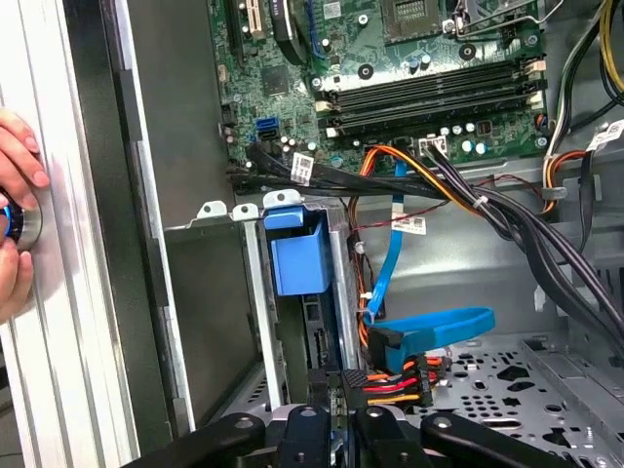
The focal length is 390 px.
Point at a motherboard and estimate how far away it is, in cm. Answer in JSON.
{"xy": [326, 80], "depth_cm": 30.7}
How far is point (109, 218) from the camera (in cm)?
17.5
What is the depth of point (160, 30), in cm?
22.9
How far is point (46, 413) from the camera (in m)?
0.41
